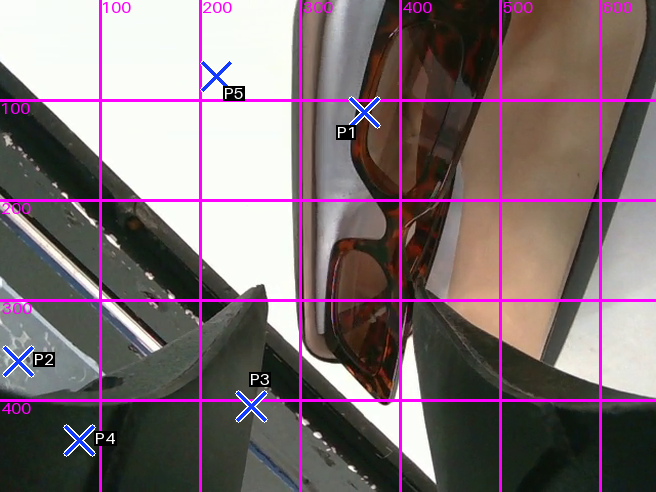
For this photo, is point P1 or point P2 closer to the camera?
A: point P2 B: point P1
B
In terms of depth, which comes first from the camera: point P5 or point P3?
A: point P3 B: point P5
A
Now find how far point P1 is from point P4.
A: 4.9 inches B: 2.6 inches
A
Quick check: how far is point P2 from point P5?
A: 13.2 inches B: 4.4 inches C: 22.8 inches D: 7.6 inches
A
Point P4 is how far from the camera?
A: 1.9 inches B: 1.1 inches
A
